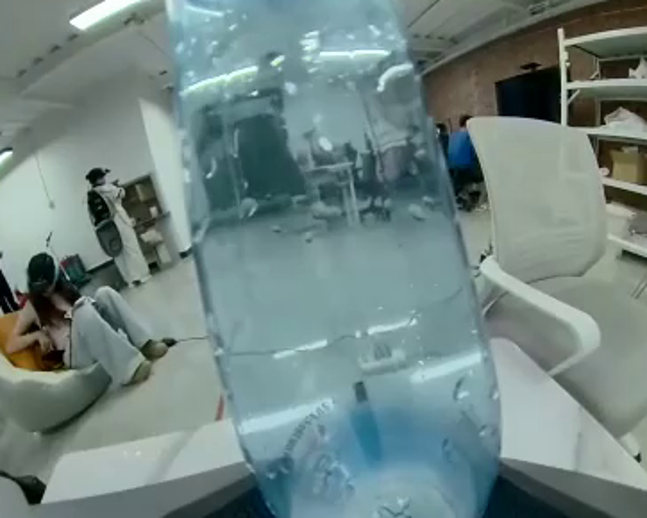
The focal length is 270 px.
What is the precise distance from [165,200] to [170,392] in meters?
3.315

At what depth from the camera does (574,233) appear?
0.515 m

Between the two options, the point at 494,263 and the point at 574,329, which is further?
the point at 494,263

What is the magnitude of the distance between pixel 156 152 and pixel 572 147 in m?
4.610

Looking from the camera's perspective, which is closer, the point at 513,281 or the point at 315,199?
the point at 315,199

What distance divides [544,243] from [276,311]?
2.265 ft

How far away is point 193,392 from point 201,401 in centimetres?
9.0

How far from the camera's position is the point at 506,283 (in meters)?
0.425

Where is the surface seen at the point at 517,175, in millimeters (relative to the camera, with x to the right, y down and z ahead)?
(413, -208, 510)

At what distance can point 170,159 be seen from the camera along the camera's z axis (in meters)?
4.205

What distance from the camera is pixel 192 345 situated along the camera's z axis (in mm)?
1554

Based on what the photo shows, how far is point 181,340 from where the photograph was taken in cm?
166.1

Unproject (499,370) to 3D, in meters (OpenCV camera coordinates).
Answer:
(0.292, 0.179, 0.361)

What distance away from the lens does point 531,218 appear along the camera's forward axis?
0.505 meters

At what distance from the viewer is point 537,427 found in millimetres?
244

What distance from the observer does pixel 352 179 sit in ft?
0.188

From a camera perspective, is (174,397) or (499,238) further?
(174,397)
